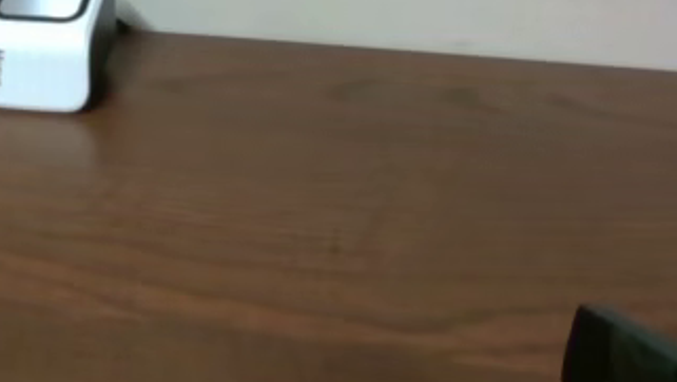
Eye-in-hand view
How far is the point at <228, 64> from where the picture was taken in cm?
55.6
How far back from the lens is the point at <266, 203> in cm?
40.8
For this image, determine the depth of the point at <258, 347>. I need it in cm.
32.0
